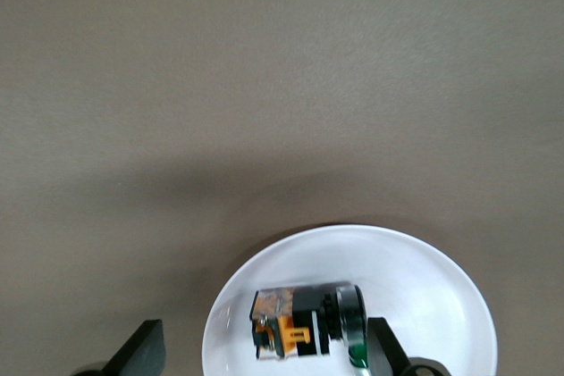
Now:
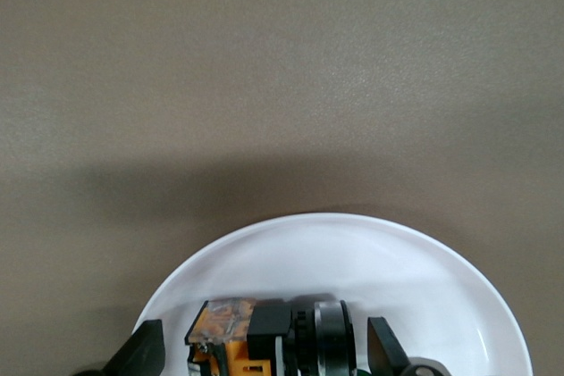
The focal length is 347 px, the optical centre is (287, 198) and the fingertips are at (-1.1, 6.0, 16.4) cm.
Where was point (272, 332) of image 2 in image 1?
[309, 308]
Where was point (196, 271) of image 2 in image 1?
[249, 270]
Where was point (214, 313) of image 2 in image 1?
[265, 298]
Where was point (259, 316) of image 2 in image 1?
[298, 299]
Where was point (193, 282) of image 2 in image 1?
[247, 279]
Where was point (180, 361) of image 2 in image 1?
[240, 335]
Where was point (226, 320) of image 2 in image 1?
[274, 303]
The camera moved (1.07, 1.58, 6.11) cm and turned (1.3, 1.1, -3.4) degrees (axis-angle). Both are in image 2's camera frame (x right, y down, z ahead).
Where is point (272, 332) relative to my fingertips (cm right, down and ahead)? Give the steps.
Match in image 1: (309, 308)
Lens distortion: small
With the camera's turn undone = (309, 308) rotated by (-1.3, -1.1, 3.4) degrees = (296, 318)
Shift in x = 296 - 272 = 24 px
Pixels from centre = 296 - 287 = 9 px
Depth = (focal length * move right - pixels from centre * move ahead) / shift = (347 * 1.07 - 9 * 6.11) / 24 = (371.29 - 54.99) / 24 = 316.3 / 24 = 13.2 cm
Right of the camera = (x - centre x) * depth / focal length = (272 - 287) * 13.2 / 347 = -0.6 cm
Down from the camera = (y - centre y) * depth / focal length = (332 - 198) * 13.2 / 347 = 5.1 cm
Offset = (right, down, depth) - fingertips = (-0.6, 5.1, 13.2) - (-1.1, 6.0, 16.4) = (0.5, -0.9, -3.2) cm
Is that point where the fingertips would close? maybe
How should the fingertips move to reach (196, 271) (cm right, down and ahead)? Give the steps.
Match in image 1: (249, 270)
Lens distortion: small
With the camera's turn undone = (249, 270) rotated by (-1.3, -1.1, 3.4) degrees = (238, 276)
Shift in x = 238 - 196 = 42 px
Pixels from centre = 238 - 287 = -49 px
Depth = (focal length * move right - pixels from centre * move ahead) / shift = (347 * 1.07 - (-49) * 6.11) / 42 = (371.29 - (-299.39)) / 42 = 670.68 / 42 = 16.0 cm
Right of the camera = (x - centre x) * depth / focal length = (196 - 287) * 16.0 / 347 = -4.2 cm
Down from the camera = (y - centre y) * depth / focal length = (271 - 198) * 16.0 / 347 = 3.4 cm
Offset = (right, down, depth) - fingertips = (-4.2, 3.4, 16.0) - (-1.1, 6.0, 16.4) = (-3.1, -2.6, -0.4) cm
Is that point where the fingertips would close? no
